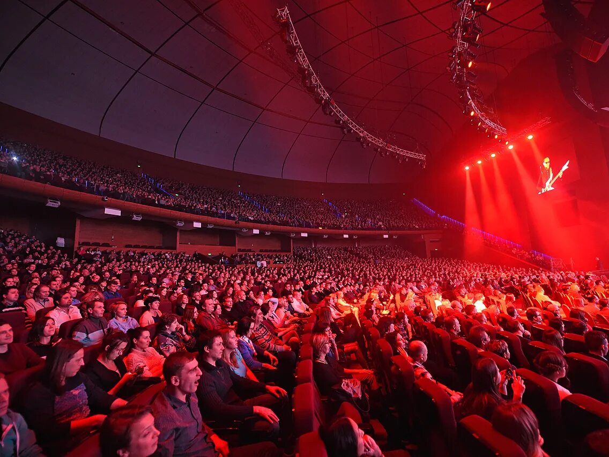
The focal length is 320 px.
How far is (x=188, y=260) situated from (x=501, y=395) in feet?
53.4

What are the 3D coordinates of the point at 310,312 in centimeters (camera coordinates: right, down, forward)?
(19, 244, 912)

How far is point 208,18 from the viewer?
11.3m

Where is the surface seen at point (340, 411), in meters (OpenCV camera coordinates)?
(0.24, 1.20, 2.08)

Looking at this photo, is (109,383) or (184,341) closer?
(109,383)

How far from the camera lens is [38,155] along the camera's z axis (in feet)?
44.7

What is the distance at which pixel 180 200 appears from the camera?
696 inches

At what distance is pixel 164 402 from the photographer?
75.6 inches

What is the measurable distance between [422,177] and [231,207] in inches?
674

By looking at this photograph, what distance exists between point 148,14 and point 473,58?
418 inches

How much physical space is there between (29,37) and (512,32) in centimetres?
1725

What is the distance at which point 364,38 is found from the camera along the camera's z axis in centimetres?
1235

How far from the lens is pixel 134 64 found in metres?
13.0

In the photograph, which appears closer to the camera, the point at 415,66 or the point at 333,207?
the point at 415,66

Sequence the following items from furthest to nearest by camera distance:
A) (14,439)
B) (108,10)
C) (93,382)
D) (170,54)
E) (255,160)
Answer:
1. (255,160)
2. (170,54)
3. (108,10)
4. (93,382)
5. (14,439)

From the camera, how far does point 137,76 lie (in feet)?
44.6

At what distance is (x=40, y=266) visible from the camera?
33.2 ft

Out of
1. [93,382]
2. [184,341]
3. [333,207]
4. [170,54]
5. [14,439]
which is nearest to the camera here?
[14,439]

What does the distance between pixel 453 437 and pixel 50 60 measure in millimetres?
16040

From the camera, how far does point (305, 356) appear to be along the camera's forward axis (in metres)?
3.15

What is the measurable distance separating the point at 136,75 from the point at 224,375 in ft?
48.0

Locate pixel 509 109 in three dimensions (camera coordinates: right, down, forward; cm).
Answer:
(1076, -623, 1619)
